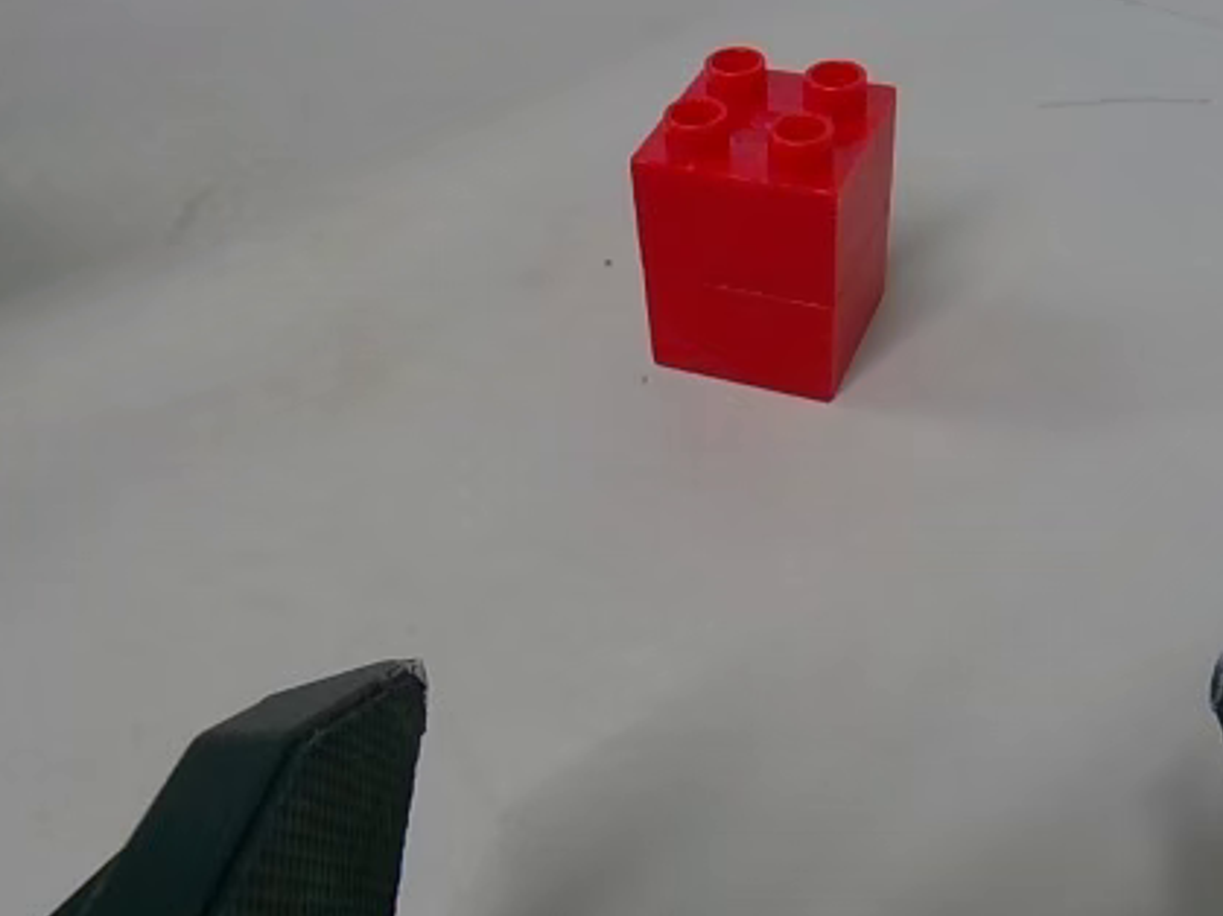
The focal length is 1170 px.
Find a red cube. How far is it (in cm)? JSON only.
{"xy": [763, 176], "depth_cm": 15.5}
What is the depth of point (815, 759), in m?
0.131
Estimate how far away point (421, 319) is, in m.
0.192
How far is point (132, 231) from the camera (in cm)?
21.8
